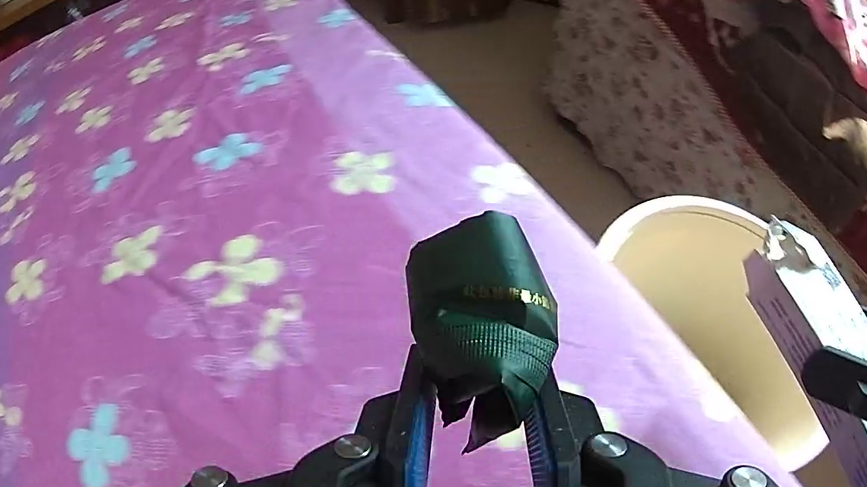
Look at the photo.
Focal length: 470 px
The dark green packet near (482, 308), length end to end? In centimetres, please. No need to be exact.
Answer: 5 cm
